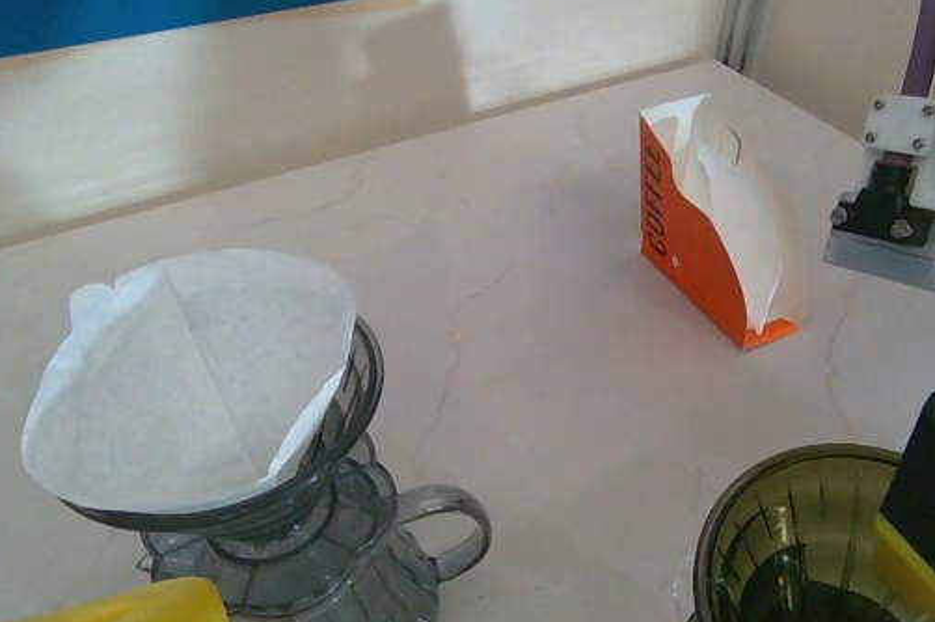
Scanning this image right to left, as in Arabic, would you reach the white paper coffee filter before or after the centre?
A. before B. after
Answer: B
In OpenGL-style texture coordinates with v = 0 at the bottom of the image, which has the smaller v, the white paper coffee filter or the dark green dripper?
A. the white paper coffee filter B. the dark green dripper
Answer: B
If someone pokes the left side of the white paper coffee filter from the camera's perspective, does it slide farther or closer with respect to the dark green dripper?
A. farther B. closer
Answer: B
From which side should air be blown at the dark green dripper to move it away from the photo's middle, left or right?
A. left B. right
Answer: A
